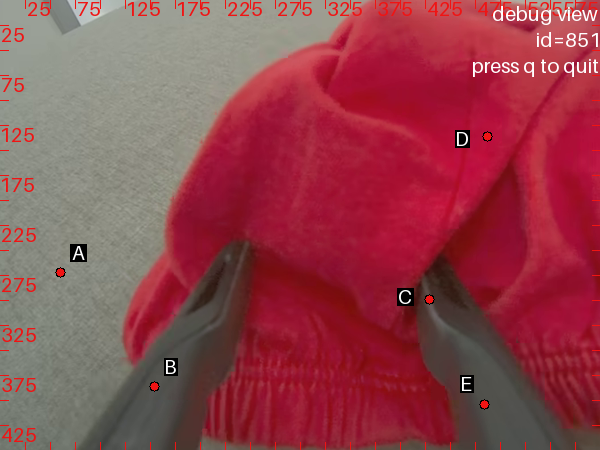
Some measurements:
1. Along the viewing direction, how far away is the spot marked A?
0.187 metres.
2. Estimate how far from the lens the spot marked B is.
0.073 metres.
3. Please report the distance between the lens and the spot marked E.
0.067 metres.
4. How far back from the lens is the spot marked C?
0.089 metres.
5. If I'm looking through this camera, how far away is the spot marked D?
0.094 metres.
